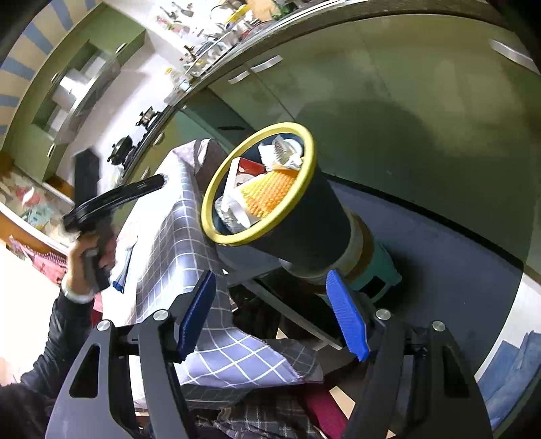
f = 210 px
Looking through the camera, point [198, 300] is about 91 millimetres away.
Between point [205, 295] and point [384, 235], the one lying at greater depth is point [384, 235].
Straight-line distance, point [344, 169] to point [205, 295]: 833 millimetres.
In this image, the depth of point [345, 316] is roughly 84 millimetres.
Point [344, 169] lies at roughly 810 millimetres from the camera.
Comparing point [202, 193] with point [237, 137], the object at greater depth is point [237, 137].
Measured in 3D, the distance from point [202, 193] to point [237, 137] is 1037 millimetres.
